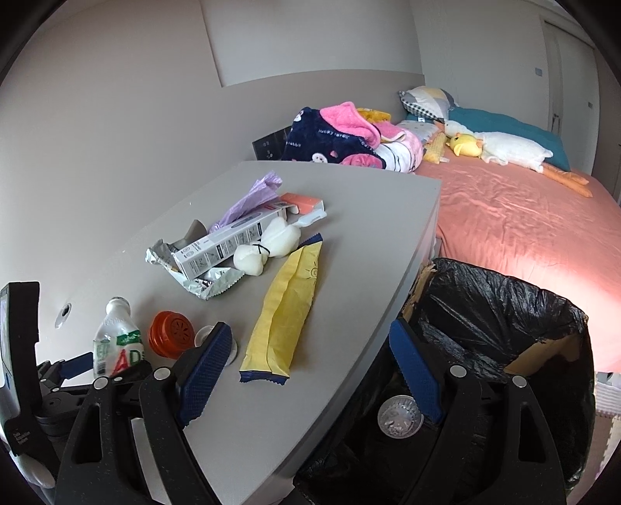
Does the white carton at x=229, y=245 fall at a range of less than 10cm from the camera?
no
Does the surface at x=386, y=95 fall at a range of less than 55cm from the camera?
no
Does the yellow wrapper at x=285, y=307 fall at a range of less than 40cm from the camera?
yes
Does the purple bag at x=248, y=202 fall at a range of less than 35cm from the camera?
yes
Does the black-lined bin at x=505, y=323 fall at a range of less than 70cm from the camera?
yes
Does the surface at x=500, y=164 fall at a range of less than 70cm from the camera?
no
